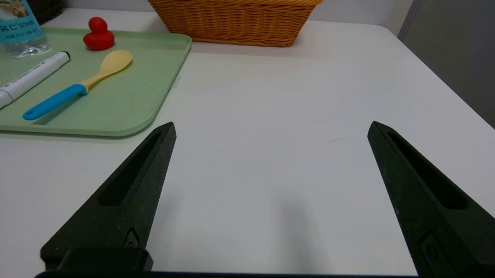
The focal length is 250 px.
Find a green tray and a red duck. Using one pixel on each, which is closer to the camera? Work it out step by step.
Green tray: at (116, 111), depth ≈ 28.5 cm
Red duck: at (98, 39), depth ≈ 39.5 cm
Compare the depths: 28.5 < 39.5
Closer: green tray
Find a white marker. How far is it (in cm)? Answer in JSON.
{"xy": [33, 76], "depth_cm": 31.4}
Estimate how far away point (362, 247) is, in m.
0.183
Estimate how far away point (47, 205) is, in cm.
19.8
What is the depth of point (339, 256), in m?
0.178
